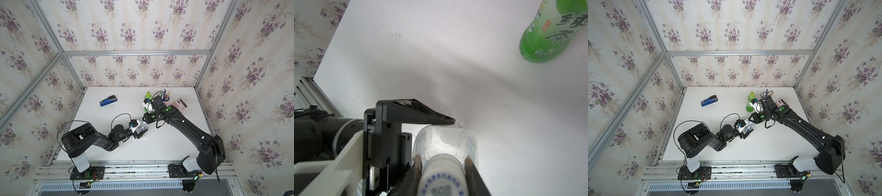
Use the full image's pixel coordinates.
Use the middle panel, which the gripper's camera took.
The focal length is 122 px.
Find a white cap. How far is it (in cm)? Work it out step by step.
Location: (442, 183)
Edge pixels: (420, 179), (465, 179)
Apparent size = 465 − 420 = 45 px
Actual size ≈ 2.6 cm
Distance = focal length × actual size / apparent size = 122 × 2.6 / 45 = 7.0 cm
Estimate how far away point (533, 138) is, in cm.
22.8
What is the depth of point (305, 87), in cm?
48.7
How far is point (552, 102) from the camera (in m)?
0.223
